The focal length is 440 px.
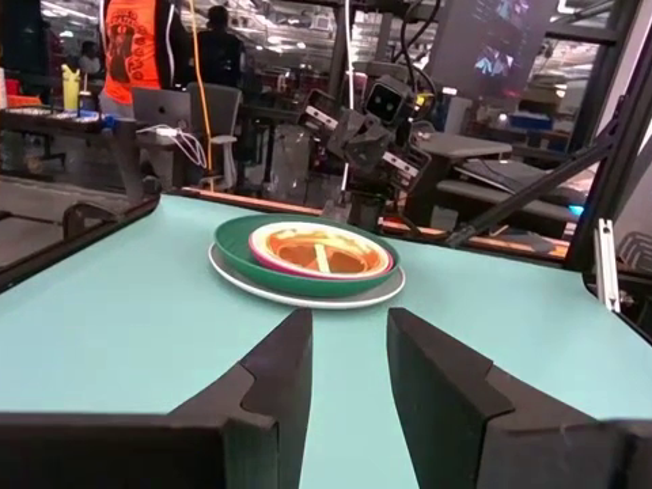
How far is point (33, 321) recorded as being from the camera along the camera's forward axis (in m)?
0.393

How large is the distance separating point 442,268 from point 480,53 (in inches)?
27.92

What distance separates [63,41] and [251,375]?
3868 mm

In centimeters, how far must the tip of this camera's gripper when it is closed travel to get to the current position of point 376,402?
28.4

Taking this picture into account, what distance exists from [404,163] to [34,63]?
348.5cm

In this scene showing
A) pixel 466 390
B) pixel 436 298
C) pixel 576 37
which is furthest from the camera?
pixel 576 37

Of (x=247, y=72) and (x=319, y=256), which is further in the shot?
(x=247, y=72)

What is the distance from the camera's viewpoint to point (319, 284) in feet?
1.619

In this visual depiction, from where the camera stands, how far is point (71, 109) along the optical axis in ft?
7.548

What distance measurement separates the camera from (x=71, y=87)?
232.1cm

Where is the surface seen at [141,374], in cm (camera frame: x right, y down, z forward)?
(-15.1, 10.7, 35.2)

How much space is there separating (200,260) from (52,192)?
11.505ft

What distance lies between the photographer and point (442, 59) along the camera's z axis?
102.3cm

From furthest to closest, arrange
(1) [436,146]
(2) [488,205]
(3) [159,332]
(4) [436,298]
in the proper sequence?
(1) [436,146] → (2) [488,205] → (4) [436,298] → (3) [159,332]

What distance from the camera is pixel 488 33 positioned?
43.53 inches

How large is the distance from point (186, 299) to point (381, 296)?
224mm

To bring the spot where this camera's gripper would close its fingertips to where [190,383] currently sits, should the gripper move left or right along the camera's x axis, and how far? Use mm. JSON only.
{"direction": "left", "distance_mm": 116}

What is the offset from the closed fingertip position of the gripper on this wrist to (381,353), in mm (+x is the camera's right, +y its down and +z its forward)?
(49, 88, 328)

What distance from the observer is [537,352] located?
1.604 ft

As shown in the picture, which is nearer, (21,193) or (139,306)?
(139,306)

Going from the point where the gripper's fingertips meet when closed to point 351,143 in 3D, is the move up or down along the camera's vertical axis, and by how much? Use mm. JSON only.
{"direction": "up", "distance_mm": 141}

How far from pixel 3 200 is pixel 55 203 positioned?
1.114 feet

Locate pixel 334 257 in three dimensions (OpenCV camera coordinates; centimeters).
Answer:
(1.1, 1.8, 61.5)

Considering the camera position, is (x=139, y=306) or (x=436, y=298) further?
(x=436, y=298)

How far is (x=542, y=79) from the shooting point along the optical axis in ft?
11.475

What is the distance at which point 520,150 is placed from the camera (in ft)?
11.771

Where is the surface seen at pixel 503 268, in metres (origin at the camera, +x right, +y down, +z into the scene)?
(0.286, 0.039, 0.722)
